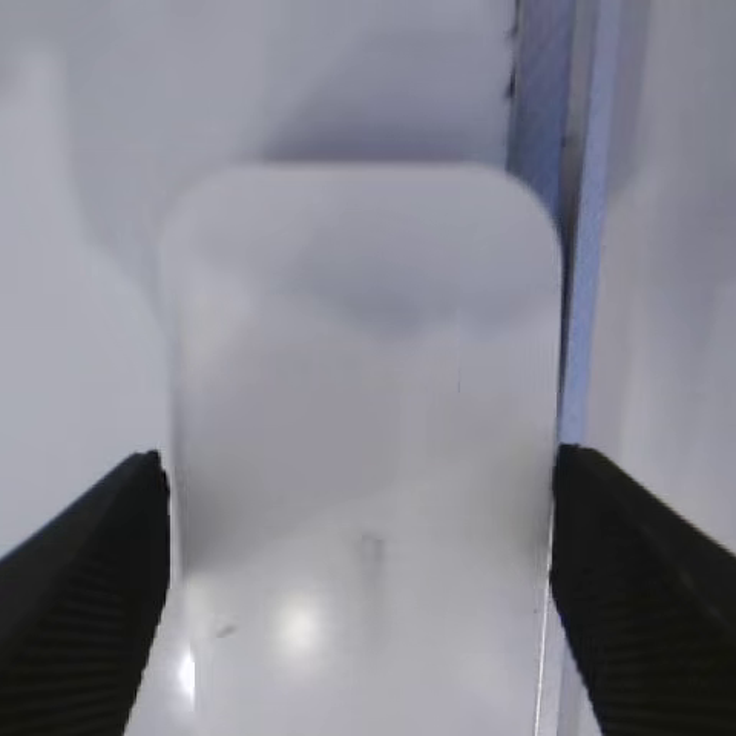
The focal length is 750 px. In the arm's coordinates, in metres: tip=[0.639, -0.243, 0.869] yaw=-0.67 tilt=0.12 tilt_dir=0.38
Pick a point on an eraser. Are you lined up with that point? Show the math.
Eraser: pixel (362, 339)
Spot straight below the gripper: (357, 491)
Gap right in the picture ~ 0.001 m
Gap up in the picture ~ 0.025 m
Picture right, in the arm's axes = (cos(yaw), sin(yaw)) = (cos(-0.67), sin(-0.67)) = (0.784, -0.621)
Picture up, in the arm's axes = (-sin(yaw), cos(yaw)) = (0.621, 0.784)
Move = gap right * picture right + gap up * picture up = 0.001 * (0.784, -0.621) + 0.025 * (0.621, 0.784) = (0.016, 0.019) m
Goal = tip + move = (0.639, -0.243) + (0.016, 0.019) = (0.655, -0.224) m
Distance to move = sqrt(0.016**2 + 0.019**2) = 0.025 m
Lined up (within 0.02 m)? 0.025 >= 0.02, so no
